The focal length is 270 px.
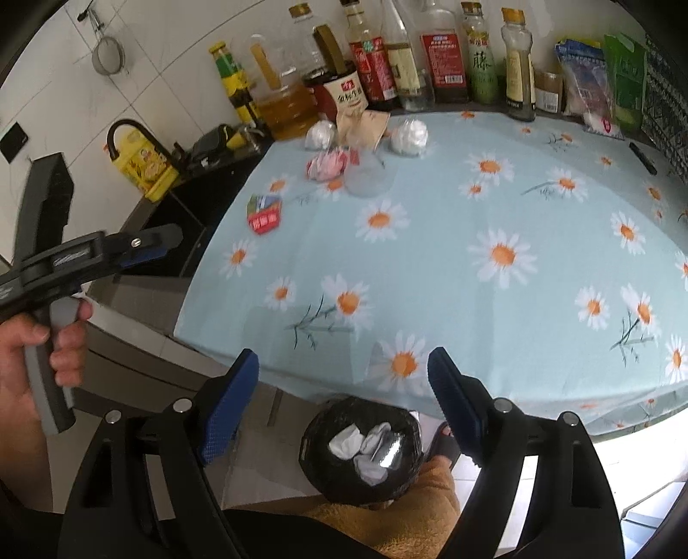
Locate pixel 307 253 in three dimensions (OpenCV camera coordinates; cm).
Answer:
(-3.7, -3.5, 28.5)

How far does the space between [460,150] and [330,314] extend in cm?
27.1

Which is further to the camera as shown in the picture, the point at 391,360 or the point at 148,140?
the point at 148,140

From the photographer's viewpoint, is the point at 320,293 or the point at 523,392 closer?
the point at 523,392

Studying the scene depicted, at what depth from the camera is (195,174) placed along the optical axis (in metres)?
0.587

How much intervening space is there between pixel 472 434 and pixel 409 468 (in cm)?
46.8

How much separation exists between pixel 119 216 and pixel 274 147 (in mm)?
532

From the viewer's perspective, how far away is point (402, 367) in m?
0.191

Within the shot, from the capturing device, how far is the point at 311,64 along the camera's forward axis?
0.352 metres

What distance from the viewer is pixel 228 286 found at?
0.302 meters

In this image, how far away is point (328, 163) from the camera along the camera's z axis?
1.019ft

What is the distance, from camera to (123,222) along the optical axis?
567 millimetres

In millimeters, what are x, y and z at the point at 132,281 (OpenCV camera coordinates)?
(-448, -9, 436)

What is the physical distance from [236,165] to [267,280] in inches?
15.11

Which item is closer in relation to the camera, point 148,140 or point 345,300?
point 345,300

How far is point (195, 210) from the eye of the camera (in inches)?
27.22

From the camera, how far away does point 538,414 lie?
5.40 inches

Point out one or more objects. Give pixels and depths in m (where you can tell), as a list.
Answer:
- pink crumpled wrapper (326, 165): 0.314 m
- black-lined bin (361, 451): 0.504 m
- daisy tablecloth (430, 267): 0.225 m
- clear plastic cup (368, 176)
- brown paper bag (361, 125): 0.324 m
